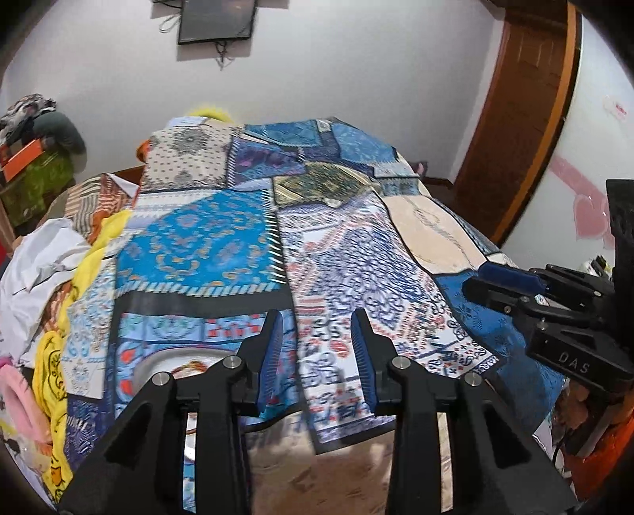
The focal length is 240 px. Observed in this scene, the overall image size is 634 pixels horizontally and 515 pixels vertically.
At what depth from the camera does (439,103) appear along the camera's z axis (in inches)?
57.48

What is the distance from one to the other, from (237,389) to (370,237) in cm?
24.1

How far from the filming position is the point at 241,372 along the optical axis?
2.91 inches

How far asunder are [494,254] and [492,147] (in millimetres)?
1822

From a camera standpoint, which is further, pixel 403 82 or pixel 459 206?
pixel 459 206

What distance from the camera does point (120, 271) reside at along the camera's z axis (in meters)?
0.227

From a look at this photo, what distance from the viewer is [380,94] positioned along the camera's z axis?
1340 millimetres

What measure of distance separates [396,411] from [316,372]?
11.6cm

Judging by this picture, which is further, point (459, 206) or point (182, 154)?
point (459, 206)

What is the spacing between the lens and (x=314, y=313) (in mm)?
218

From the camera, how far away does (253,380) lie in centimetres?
7.3

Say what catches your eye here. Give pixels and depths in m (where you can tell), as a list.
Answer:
- yellow cloth [56, 349]
- wooden door [515, 119]
- dish [159, 367]
- patchwork bedspread [349, 254]: 0.266 m

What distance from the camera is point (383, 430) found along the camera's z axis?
0.128 metres

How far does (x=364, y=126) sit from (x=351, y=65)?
0.463 meters

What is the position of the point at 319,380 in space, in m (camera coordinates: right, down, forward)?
(0.002, 0.093, 0.165)

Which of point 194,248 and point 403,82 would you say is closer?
point 194,248

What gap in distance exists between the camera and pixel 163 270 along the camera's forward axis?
9.58 inches

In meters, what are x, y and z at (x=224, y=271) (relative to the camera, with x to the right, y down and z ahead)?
(-0.110, 0.019, 0.273)
